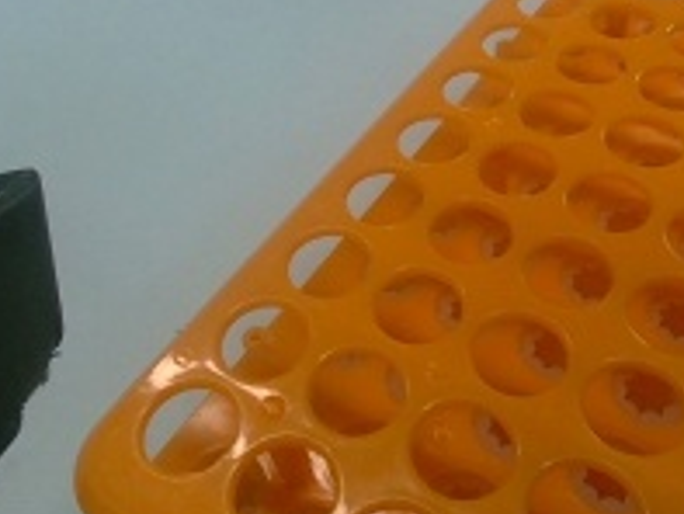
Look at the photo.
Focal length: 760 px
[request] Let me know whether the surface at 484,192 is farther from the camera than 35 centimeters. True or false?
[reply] False.
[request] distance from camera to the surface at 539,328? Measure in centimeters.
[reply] That's 15.0 centimeters.
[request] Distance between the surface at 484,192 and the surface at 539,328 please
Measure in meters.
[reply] I'd say 0.036 meters.
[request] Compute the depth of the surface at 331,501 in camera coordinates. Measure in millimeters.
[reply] It's roughly 132 millimeters from the lens.
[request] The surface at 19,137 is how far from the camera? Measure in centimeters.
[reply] Close to 28.1 centimeters.
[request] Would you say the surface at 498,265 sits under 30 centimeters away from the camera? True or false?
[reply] True.
